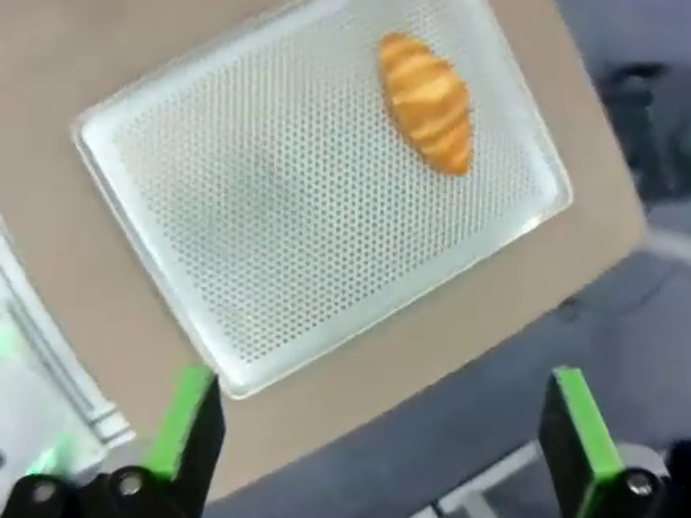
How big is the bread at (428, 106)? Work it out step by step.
Physical span ≈ 12.1 cm
Edge pixels: (419, 42), (438, 170)
Apparent span = sqrt((438 - 419)^2 + (170 - 42)^2) = 129 px
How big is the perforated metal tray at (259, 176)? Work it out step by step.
Physical span ≈ 40.9 cm
Edge pixels: (145, 264), (516, 65)
Apparent span = sqrt((516 - 145)^2 + (264 - 65)^2) = 421 px
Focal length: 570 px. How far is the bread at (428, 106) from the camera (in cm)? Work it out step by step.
Depth = focal length * physical span / apparent span = 570 * 12.1 / 129 = 53.5 cm
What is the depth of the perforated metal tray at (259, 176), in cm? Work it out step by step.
Depth = focal length * physical span / apparent span = 570 * 40.9 / 421 = 55.4 cm
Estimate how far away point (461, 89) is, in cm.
50.6
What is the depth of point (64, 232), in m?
0.483
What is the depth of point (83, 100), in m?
0.473
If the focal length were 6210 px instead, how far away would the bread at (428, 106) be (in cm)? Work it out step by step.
Depth = focal length * physical span / apparent span = 6210 * 12.1 / 129 = 582.5 cm
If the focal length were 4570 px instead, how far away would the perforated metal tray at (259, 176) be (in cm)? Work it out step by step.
Depth = focal length * physical span / apparent span = 4570 * 40.9 / 421 = 444.0 cm
